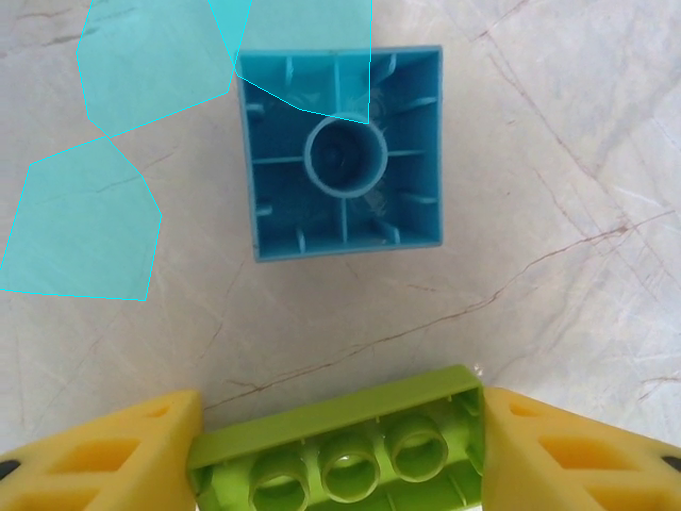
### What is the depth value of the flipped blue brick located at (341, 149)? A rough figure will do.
around 83 mm

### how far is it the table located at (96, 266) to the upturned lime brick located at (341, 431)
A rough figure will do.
around 61 mm

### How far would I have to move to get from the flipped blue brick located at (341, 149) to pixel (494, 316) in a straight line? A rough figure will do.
around 55 mm

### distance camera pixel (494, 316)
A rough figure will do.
around 102 mm

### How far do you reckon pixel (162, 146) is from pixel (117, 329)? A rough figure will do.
around 40 mm

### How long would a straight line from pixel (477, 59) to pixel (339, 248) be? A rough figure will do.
around 54 mm

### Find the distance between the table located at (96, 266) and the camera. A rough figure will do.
around 86 mm

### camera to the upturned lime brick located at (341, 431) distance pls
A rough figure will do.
around 88 mm

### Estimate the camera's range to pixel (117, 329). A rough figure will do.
around 89 mm

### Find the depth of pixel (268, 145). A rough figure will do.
around 83 mm

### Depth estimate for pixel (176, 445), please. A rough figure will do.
around 74 mm

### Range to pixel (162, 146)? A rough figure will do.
around 83 mm

